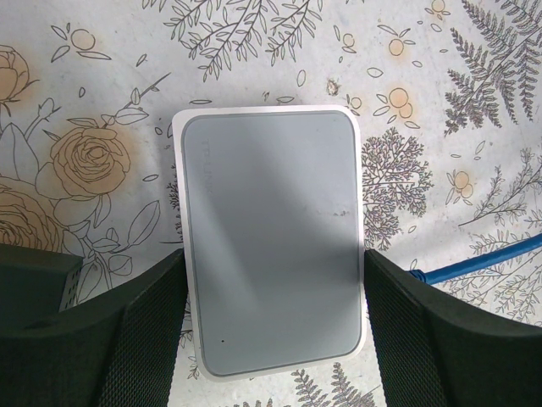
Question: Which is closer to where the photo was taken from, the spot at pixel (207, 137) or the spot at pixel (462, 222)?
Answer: Closer: the spot at pixel (207, 137)

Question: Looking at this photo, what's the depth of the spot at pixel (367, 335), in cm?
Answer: Close to 18.7 centimeters.

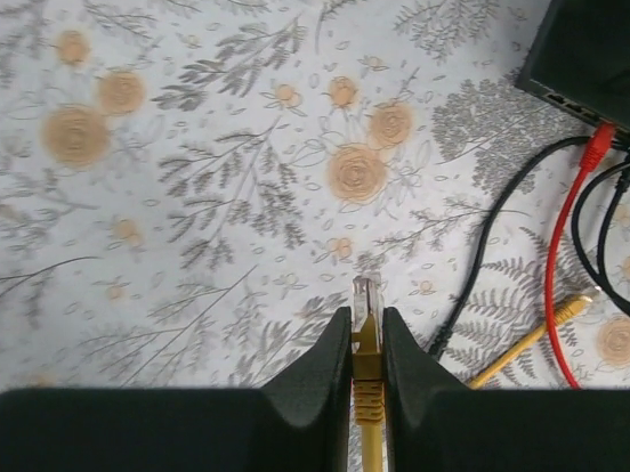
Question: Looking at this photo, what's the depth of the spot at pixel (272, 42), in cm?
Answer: Close to 33.5 centimeters.

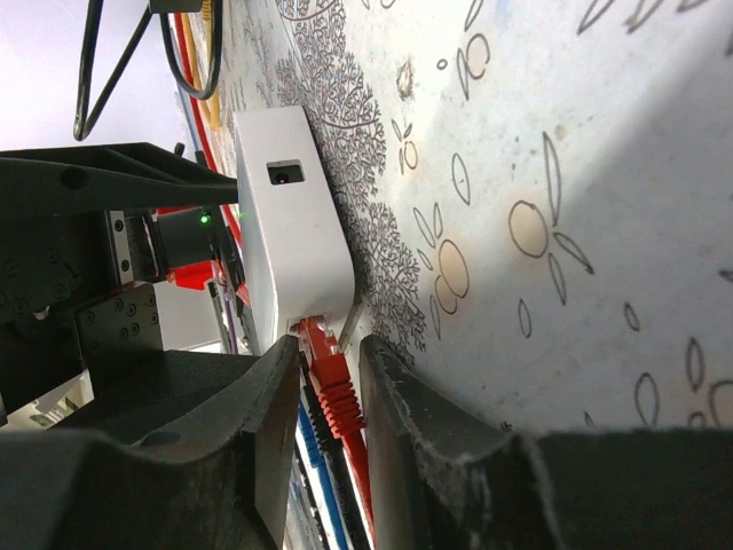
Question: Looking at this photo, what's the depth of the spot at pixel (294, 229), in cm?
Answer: Close to 13.6 centimeters.

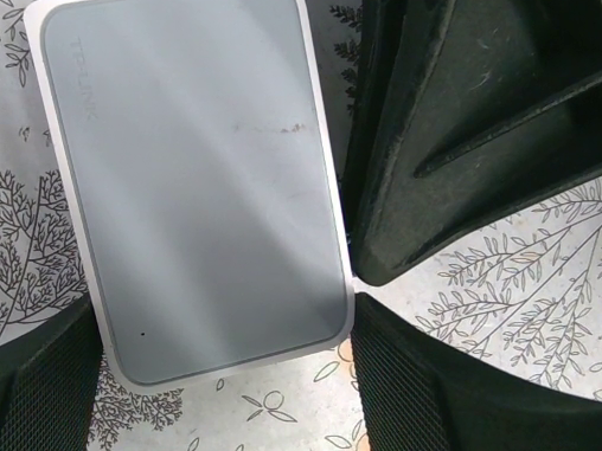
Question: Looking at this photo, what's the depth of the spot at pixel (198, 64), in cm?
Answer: Close to 12.6 centimeters.

